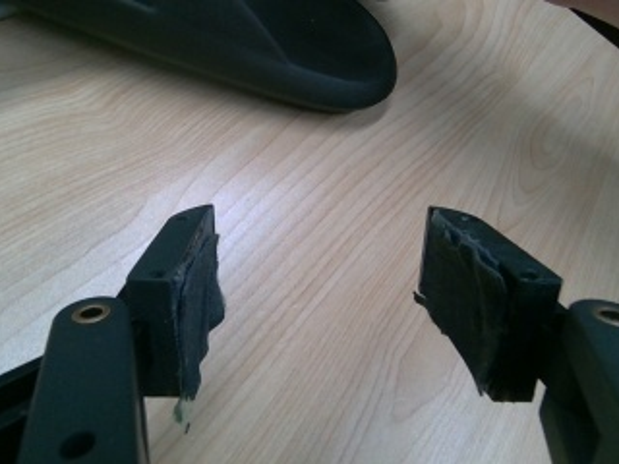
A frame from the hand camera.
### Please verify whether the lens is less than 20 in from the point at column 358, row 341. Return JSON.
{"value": true}

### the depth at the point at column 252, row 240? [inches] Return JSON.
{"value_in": 6.9}

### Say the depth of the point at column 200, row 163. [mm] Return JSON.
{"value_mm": 184}

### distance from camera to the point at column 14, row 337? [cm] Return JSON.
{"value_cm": 12.5}

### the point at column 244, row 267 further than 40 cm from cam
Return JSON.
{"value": false}

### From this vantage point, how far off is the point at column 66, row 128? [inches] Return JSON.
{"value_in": 6.5}

